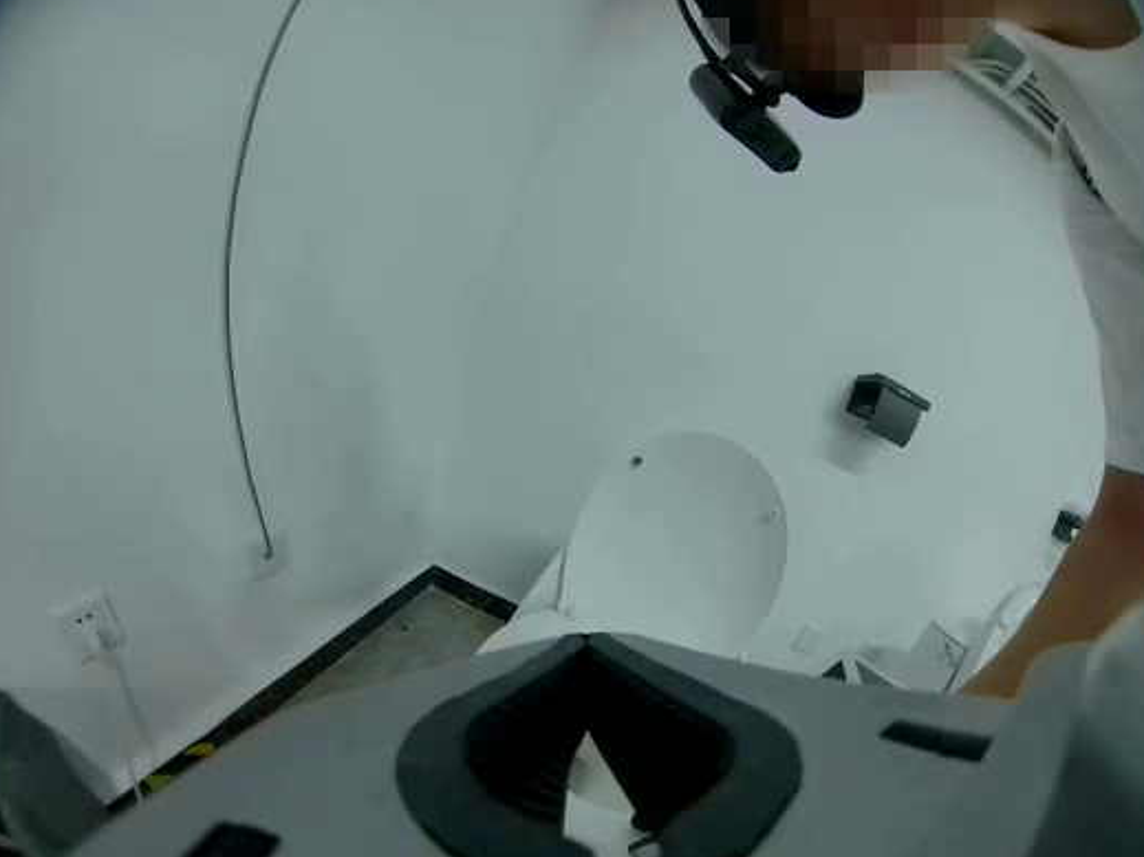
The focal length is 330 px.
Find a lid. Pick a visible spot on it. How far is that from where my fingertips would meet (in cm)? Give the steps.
Where the fingertips would meet: at (601, 624), depth ≈ 11.0 cm
Lid: at (686, 529), depth ≈ 56.9 cm
Forward = object depth - fingertip depth = 56.9 - 11.0 = 45.9 cm
Right of the fingertips ≈ 18.4 cm
Down from the fingertips ≈ 5.0 cm
Total distance = √(forward² + right² + down²) = √(45.9² + 18.4² + 5.0²) = 49.7 cm
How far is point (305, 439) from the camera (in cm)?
52.0
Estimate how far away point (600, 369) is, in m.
0.87
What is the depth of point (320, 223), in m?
0.38
